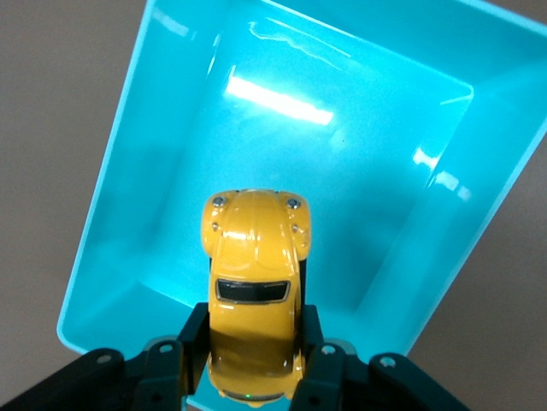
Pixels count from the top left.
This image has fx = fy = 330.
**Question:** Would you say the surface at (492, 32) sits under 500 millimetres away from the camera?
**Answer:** yes

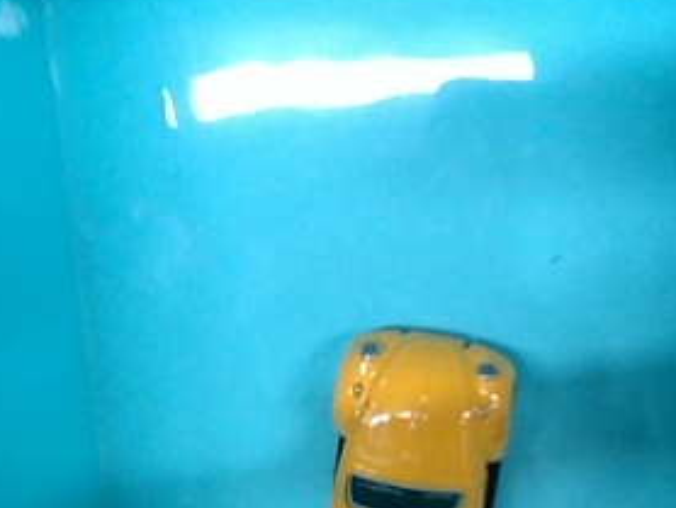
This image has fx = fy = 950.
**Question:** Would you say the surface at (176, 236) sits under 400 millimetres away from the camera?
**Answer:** yes

